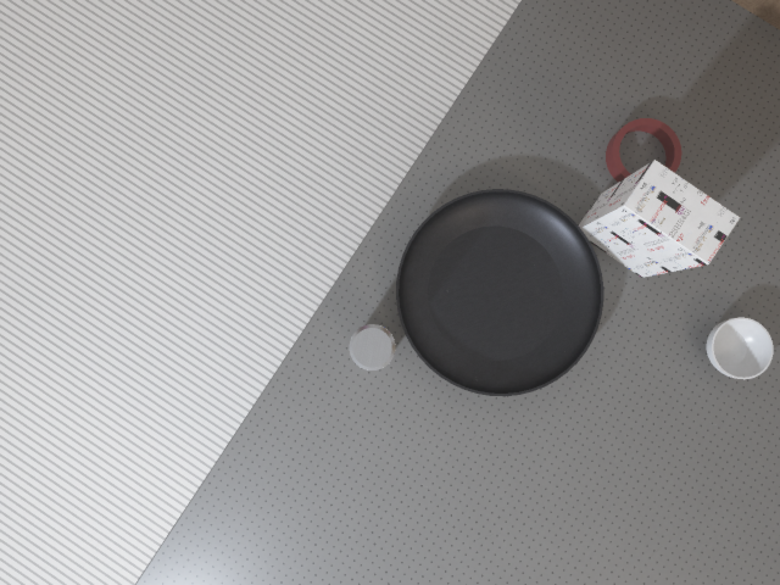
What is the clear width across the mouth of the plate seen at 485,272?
Roughly 26.8cm
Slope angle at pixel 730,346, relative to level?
Roughly 0 degrees
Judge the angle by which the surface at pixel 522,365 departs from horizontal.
Roughly 25 degrees
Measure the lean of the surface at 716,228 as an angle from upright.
Roughly 90 degrees
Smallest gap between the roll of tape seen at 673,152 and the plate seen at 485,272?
Roughly 9.8cm
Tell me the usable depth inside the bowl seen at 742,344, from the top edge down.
Roughly 3.0cm
